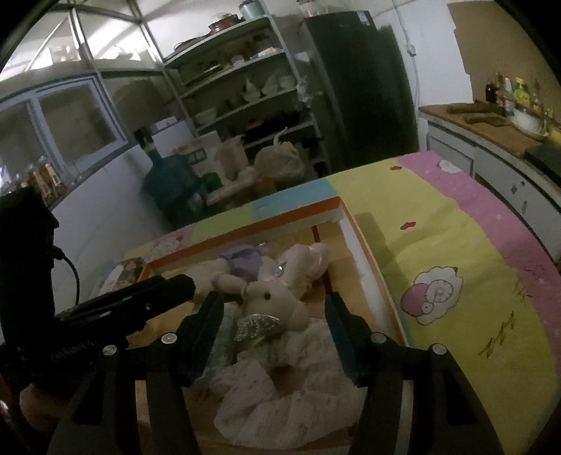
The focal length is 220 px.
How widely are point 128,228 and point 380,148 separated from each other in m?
1.899

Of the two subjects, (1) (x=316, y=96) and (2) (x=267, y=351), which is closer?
(2) (x=267, y=351)

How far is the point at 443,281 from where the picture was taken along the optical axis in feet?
0.465

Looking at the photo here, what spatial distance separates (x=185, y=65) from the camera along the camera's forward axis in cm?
144.4

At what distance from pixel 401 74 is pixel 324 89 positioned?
2.337 ft

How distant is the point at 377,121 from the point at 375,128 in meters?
0.065

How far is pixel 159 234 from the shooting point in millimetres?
970

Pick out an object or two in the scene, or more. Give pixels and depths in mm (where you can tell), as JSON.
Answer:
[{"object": "pale pink plush", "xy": [305, 259], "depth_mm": 167}, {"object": "white lacy cloth", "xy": [305, 382]}]

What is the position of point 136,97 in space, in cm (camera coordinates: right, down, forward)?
(-101.1, -103.1, 106.5)

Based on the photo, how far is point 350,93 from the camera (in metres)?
1.310

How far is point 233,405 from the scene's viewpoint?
0.325 feet

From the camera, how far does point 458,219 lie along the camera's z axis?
0.175m

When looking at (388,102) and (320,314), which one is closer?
(320,314)

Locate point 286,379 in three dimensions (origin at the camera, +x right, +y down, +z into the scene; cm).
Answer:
(0.8, 10.6, 13.7)

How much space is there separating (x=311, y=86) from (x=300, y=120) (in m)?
0.343

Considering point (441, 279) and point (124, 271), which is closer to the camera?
point (441, 279)

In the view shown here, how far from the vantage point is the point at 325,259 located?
0.180m

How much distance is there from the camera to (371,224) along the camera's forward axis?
0.751 ft
